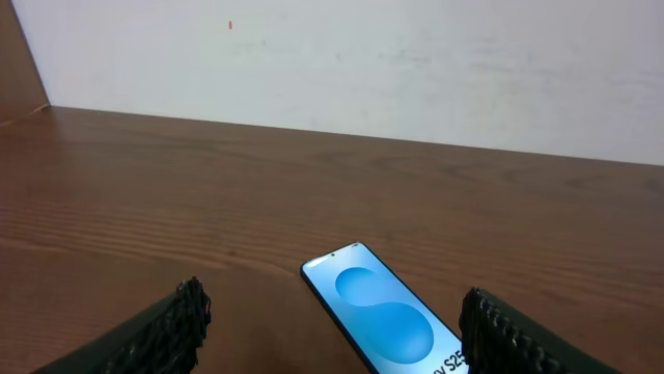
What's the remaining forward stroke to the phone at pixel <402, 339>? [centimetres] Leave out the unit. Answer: 11.3
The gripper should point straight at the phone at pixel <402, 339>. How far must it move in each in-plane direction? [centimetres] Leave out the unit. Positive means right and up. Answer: [5.3, -14.9]
